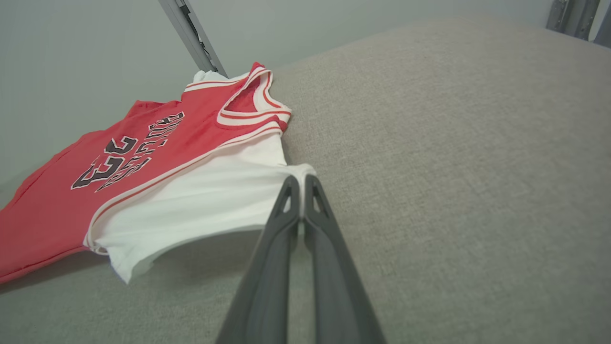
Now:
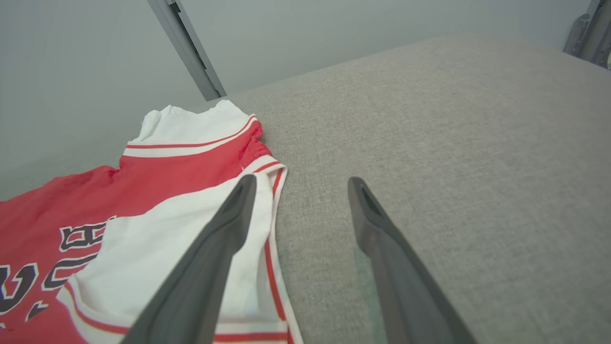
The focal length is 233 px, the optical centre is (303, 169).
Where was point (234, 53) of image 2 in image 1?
[239, 48]
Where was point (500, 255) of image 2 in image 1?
[448, 151]
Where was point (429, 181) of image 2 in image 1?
[400, 115]
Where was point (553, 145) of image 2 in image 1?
[497, 84]
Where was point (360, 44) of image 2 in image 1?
[353, 34]
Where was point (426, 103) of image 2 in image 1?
[403, 66]
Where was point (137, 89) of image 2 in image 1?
[151, 86]
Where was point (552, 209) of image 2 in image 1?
[489, 122]
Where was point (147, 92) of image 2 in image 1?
[160, 88]
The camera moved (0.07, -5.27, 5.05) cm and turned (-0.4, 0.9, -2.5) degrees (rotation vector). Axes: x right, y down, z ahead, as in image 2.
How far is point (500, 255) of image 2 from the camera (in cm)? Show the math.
In image 1: (448, 151)
Lens distortion: too large to triangulate
Depth: about 11.3 cm
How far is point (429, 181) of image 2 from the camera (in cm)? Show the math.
In image 1: (400, 115)
Lens distortion: small
Without the rotation = (400, 115) rotated by (0.4, -0.9, 2.5) degrees = (398, 118)
Parallax in y = 118 - 181 = -63 px
Pixels from centre = 118 - 169 = -51 px
Depth = (focal length * move down - pixels from centre * move ahead) / parallax = (233 * (-5.27) - (-51) * 5.05) / (-63) = (-1227.91 - (-257.55)) / (-63) = -970.36 / (-63) = 15.4 cm
